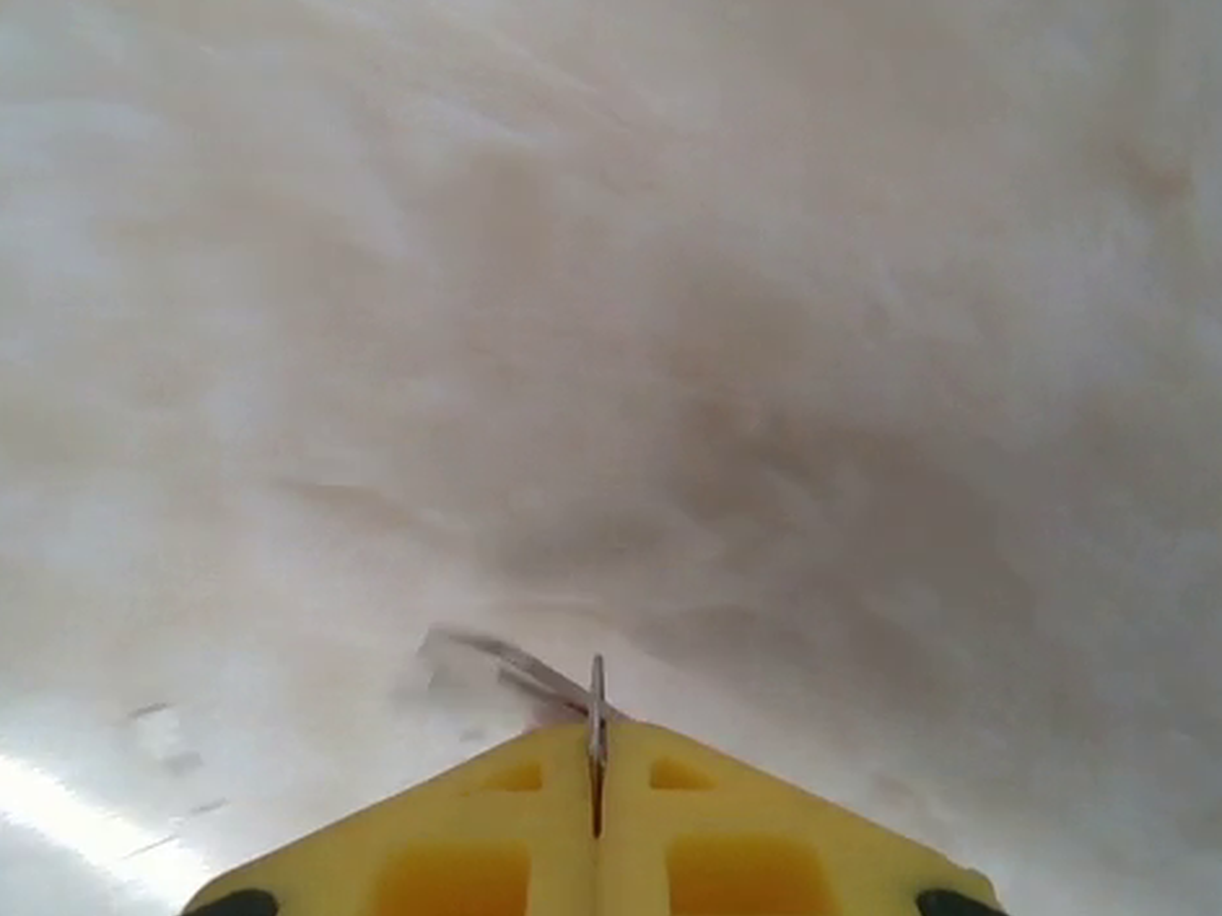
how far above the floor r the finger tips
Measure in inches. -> The drop is 3.0 inches.
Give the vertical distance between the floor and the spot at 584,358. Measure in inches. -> It's 0.0 inches up.
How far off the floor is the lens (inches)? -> The camera is at 6.7 inches.
